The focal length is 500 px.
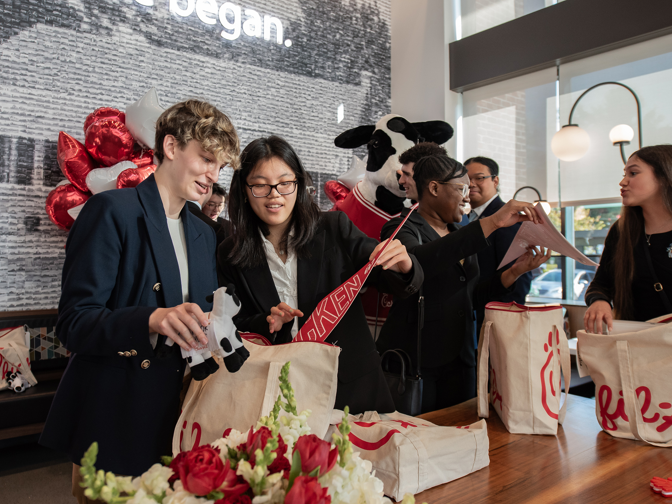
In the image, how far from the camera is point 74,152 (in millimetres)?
3259

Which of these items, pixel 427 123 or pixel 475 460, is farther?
pixel 427 123

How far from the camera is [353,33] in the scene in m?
5.44

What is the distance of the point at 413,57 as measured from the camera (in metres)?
5.55

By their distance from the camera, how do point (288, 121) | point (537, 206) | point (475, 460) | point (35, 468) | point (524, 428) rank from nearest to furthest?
point (475, 460), point (524, 428), point (537, 206), point (35, 468), point (288, 121)

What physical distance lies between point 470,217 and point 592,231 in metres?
1.84

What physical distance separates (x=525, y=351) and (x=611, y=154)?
154 inches

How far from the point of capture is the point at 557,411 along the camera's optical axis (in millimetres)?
1341

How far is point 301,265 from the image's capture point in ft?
4.78

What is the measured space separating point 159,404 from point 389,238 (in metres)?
0.73

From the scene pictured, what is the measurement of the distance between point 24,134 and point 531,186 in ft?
14.4

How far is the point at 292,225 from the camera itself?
1533mm

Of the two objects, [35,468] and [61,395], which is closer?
[61,395]

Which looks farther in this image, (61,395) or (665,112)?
(665,112)

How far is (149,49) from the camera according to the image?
4.04 m

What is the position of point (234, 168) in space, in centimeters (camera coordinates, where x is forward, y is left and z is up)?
(143, 29, 24)

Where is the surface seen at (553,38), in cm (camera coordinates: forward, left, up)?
(453, -193, 191)

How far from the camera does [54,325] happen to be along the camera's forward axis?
11.7 feet

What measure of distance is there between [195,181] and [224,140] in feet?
0.44

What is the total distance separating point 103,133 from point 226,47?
5.57 ft

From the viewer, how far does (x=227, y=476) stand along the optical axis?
52 cm

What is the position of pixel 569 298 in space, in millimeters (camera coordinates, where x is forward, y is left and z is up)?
(4855, -2222, -440)

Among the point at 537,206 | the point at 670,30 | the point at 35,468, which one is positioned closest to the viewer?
the point at 537,206
